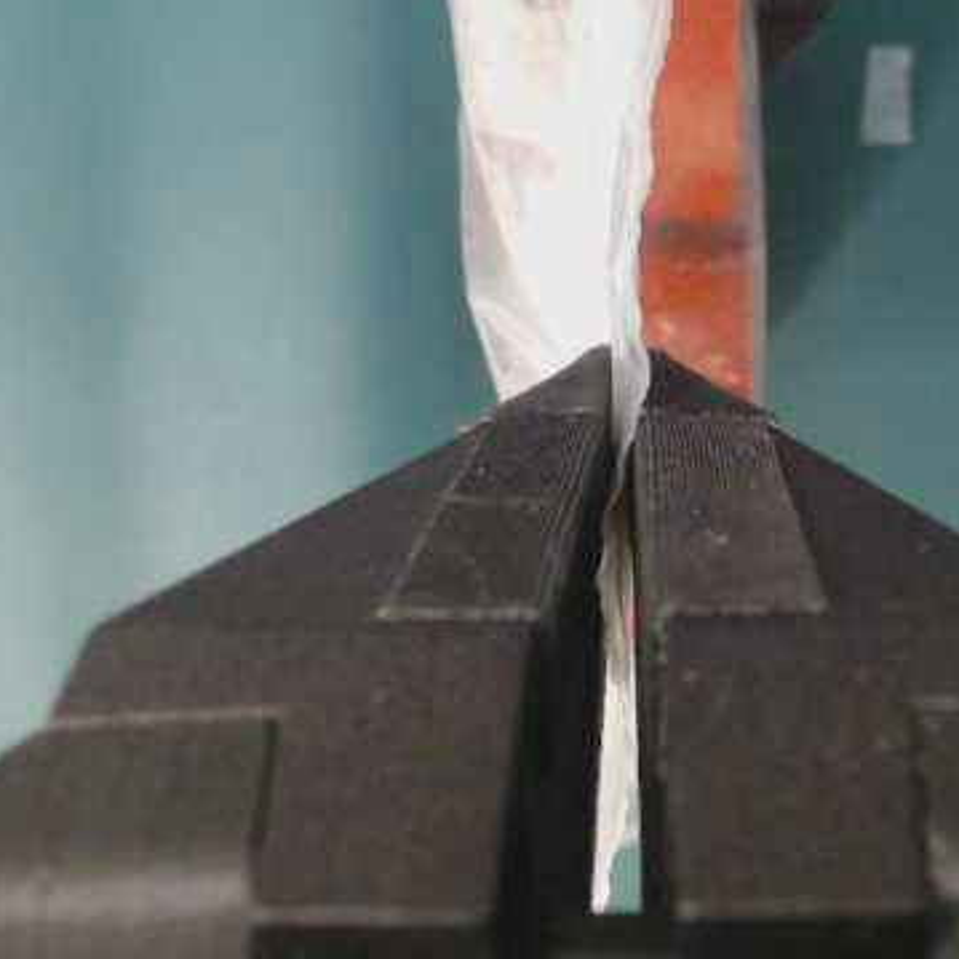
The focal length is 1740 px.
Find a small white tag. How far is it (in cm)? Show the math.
Position in the image: (885, 124)
Edges: (886, 46), (886, 145)
Size in the image = 145 − 46 = 99 px
Physical size ≈ 1.9 cm
Depth = focal length × physical size ÷ size in the image = 1740 × 1.9 ÷ 99 = 33.4 cm
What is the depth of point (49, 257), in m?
0.34
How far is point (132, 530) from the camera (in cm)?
36.8
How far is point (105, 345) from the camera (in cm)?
35.2
